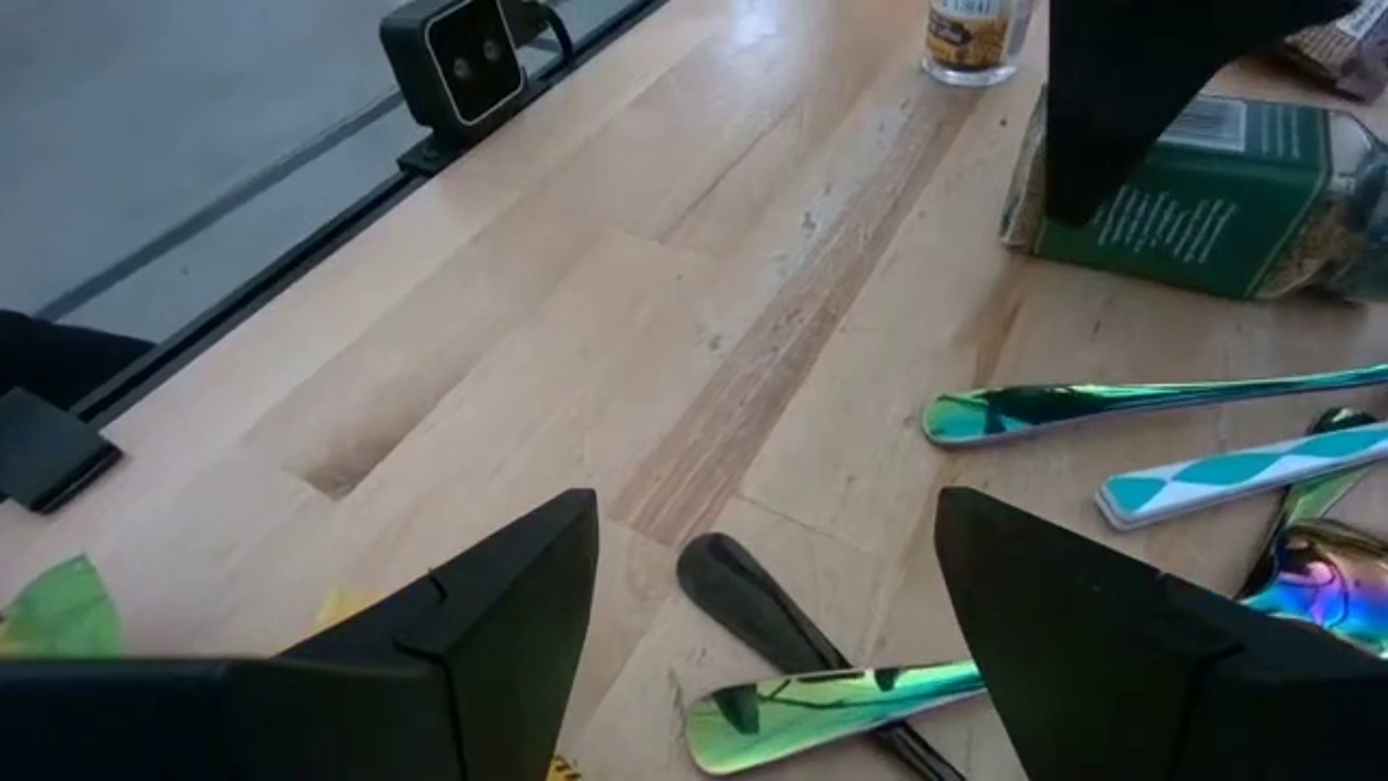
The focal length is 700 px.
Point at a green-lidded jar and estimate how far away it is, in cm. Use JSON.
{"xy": [1245, 218], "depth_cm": 19.4}
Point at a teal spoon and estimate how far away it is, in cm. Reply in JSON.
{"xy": [981, 415], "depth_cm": 18.5}
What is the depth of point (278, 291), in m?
0.25
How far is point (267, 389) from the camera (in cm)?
22.1
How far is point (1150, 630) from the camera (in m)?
0.06
